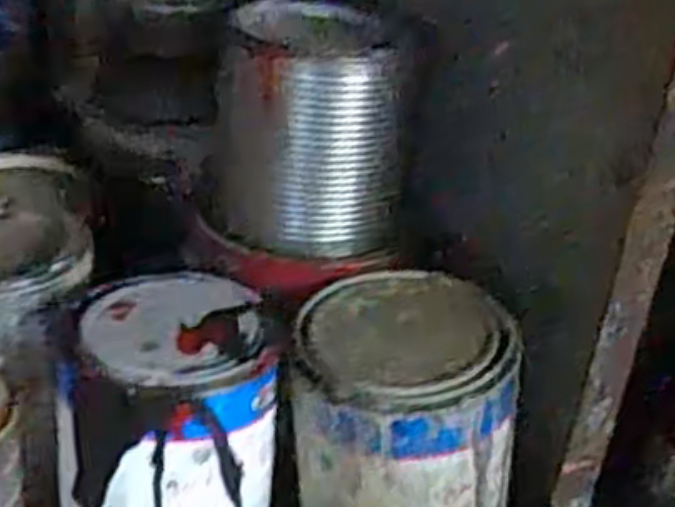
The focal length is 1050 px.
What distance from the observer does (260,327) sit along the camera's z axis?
0.482m

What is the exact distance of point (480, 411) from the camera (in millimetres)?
446

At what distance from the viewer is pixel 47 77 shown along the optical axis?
0.762 meters

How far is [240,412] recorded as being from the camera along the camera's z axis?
458 millimetres

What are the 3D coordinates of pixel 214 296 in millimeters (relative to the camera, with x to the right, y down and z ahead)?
(-59, 21, 500)

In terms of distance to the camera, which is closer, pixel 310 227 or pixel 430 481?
pixel 430 481

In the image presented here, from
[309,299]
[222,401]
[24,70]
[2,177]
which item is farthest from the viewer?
[24,70]

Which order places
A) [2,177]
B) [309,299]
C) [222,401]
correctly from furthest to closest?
[2,177]
[309,299]
[222,401]

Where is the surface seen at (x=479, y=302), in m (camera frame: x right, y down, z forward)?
(0.065, 0.023, 0.490)

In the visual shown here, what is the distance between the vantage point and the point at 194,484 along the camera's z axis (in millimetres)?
458

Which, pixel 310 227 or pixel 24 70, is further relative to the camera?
pixel 24 70

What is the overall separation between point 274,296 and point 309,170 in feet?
0.217

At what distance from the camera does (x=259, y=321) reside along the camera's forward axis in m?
0.486

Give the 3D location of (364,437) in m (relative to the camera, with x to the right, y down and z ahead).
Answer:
(0.011, 0.080, 0.449)

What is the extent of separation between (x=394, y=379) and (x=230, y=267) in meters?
0.119

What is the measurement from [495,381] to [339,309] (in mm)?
83

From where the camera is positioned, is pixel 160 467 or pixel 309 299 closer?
pixel 160 467

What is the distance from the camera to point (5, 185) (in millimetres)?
657

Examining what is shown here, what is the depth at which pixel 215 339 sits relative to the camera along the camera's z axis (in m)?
0.470

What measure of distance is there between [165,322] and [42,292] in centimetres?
7.7

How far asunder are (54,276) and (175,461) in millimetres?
127

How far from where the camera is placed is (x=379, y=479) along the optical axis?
0.455 m

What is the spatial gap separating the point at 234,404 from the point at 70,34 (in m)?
0.407
